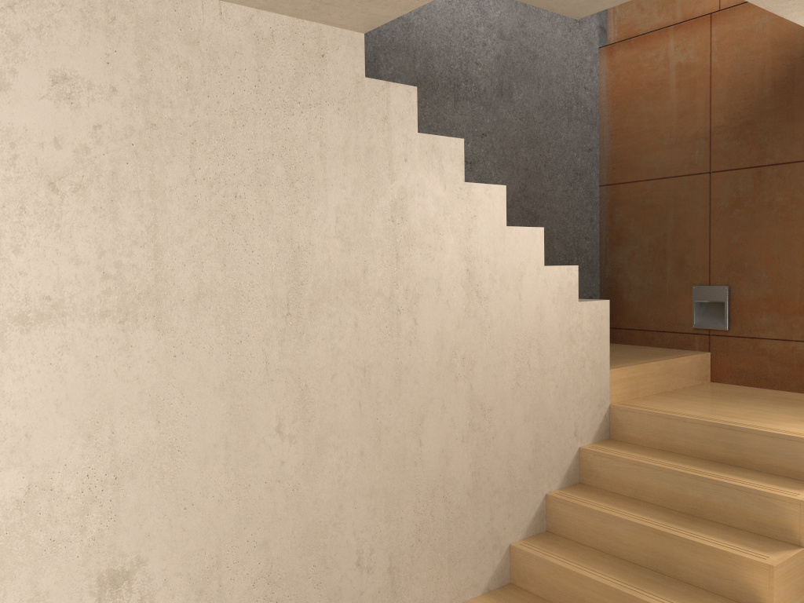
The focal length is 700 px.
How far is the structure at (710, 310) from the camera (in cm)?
420.2
